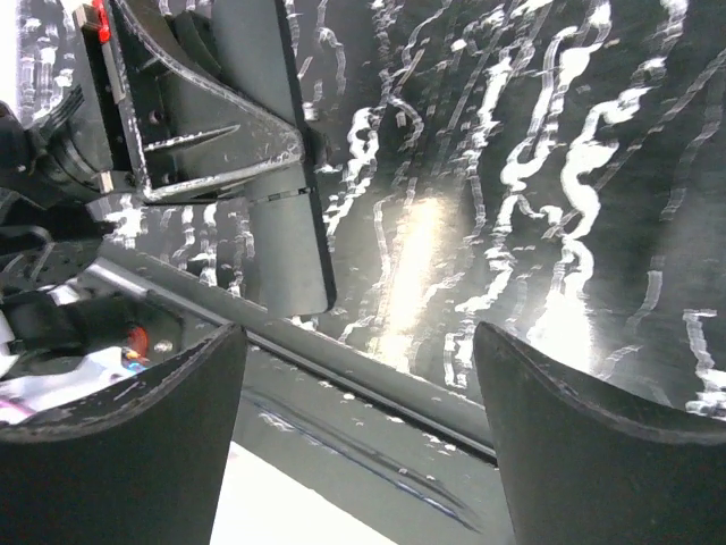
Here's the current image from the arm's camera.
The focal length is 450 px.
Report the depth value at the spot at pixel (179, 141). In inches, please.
8.1 in
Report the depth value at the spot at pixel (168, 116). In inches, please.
8.5 in
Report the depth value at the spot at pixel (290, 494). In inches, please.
18.1 in
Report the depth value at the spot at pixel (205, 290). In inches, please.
19.0 in
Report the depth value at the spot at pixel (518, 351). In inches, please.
4.5 in
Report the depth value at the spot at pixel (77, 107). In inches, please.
9.2 in
